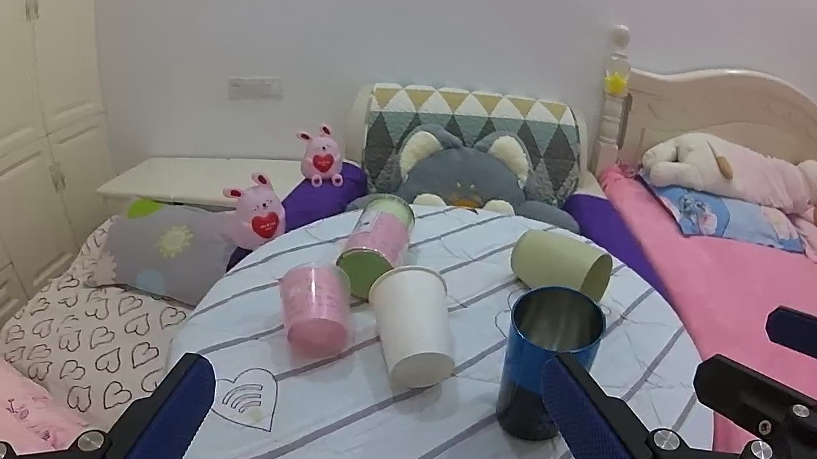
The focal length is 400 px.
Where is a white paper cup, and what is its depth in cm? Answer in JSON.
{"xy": [407, 296], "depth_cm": 33.3}
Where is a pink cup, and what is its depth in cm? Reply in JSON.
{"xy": [314, 293], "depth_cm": 34.9}
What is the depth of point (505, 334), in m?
0.375
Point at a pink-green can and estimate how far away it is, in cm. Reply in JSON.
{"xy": [378, 241], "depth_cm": 41.2}
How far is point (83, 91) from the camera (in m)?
1.481
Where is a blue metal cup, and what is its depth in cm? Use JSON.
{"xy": [553, 319], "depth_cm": 26.5}
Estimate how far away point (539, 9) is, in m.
1.043
